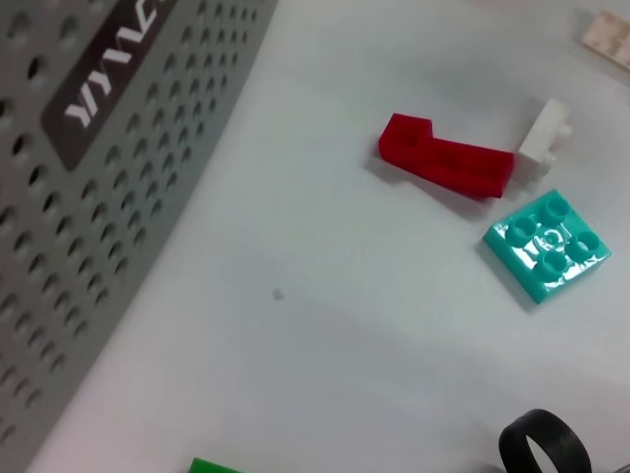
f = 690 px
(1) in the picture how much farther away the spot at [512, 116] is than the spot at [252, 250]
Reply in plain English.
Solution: The spot at [512, 116] is farther by 3.7 centimetres.
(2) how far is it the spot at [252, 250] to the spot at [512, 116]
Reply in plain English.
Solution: Around 12.2 centimetres, point to point.
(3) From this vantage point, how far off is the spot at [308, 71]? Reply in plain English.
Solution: 28.6 centimetres.
